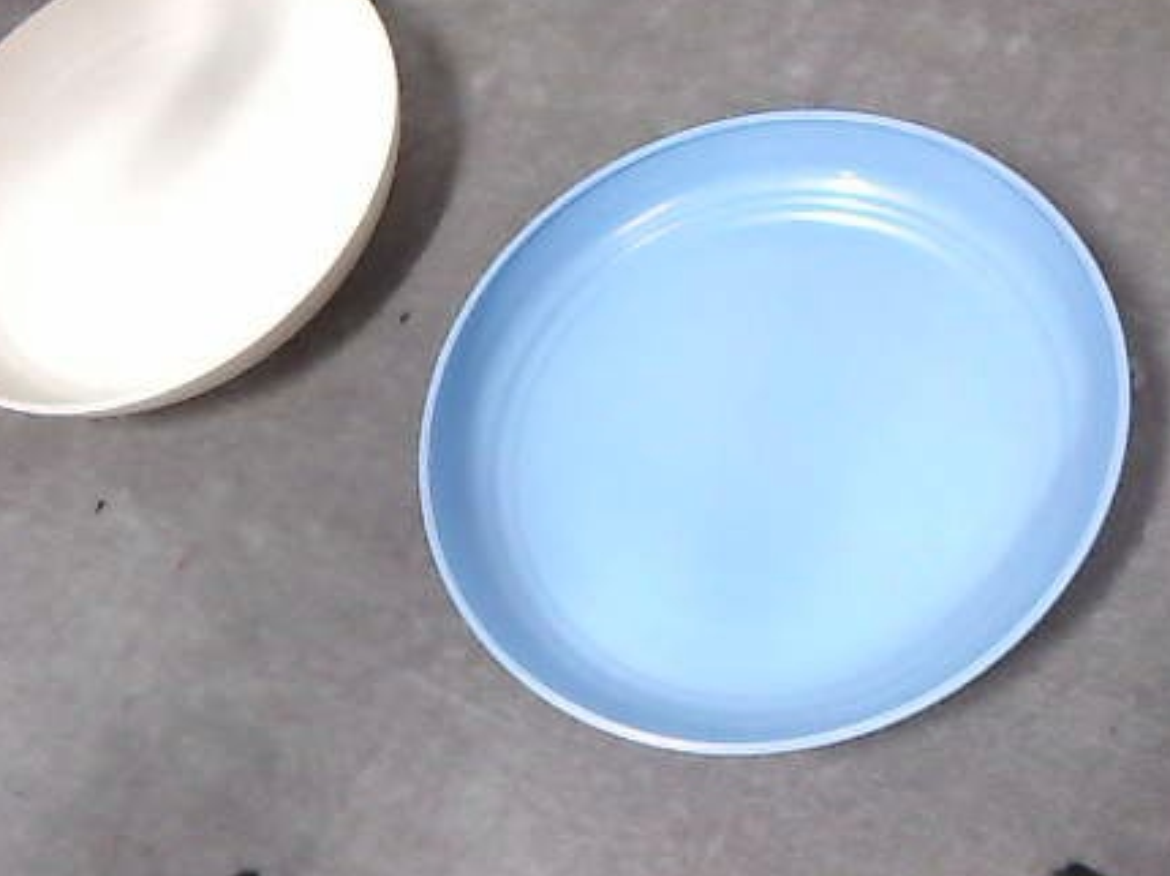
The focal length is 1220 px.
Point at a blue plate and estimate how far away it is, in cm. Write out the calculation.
Pixel: (774, 425)
Opposite edges: (420, 432), (1130, 432)
Span in the image = 1130 - 420 = 710 px
Real span ≈ 19.8 cm
Distance from the camera = focal length × real span / span in the image = 1220 × 19.8 / 710 = 34.0 cm
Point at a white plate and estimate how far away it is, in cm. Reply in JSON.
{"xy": [151, 186], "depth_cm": 45.3}
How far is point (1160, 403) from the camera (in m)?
0.34
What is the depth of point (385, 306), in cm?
41.9
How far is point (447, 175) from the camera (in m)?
0.43
